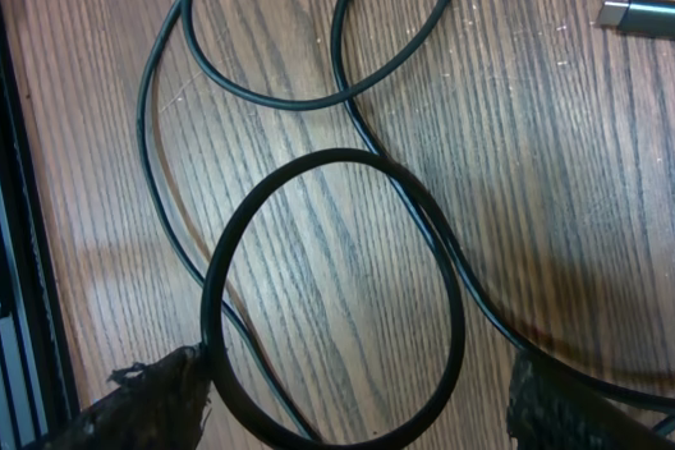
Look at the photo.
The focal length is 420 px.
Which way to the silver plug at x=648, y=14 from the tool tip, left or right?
right
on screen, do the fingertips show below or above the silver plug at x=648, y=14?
below
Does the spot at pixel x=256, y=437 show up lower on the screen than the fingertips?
yes
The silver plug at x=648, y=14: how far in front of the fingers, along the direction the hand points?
3 in
